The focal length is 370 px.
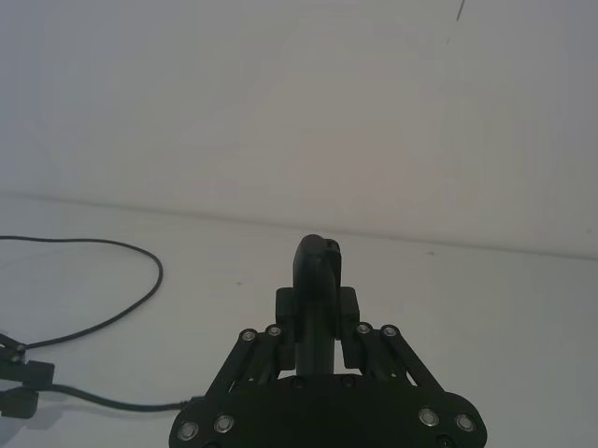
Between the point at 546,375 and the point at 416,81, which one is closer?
the point at 546,375

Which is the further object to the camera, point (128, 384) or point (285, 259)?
point (285, 259)

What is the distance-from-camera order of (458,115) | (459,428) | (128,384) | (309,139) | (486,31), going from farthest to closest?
(309,139)
(458,115)
(486,31)
(128,384)
(459,428)

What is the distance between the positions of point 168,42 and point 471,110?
0.417 m

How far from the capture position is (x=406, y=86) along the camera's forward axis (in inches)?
18.54

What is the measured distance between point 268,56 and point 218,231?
26.7cm

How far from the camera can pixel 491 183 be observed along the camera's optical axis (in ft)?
1.660

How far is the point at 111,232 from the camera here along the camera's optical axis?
57.7 cm

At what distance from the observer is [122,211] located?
2.131 ft

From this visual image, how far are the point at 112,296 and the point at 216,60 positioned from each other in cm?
33.6

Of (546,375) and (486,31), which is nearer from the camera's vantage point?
(546,375)

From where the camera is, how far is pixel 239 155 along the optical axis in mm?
564

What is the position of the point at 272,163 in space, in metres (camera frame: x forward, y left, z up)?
(0.558, 0.041, 0.090)

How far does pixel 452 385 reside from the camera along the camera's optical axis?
320 millimetres

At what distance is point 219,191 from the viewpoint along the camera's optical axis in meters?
0.601

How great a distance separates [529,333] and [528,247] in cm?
20.0

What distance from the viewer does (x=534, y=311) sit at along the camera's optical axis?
0.413 metres

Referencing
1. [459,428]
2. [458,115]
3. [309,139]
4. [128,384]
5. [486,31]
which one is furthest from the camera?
[309,139]

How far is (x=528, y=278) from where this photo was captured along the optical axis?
47.2cm

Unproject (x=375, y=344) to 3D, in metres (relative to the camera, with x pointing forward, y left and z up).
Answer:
(0.139, -0.029, -0.046)

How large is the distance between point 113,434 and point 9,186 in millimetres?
635

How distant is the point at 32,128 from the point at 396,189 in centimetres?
61.5

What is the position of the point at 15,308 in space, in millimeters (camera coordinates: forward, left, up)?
(411, 320, -96)
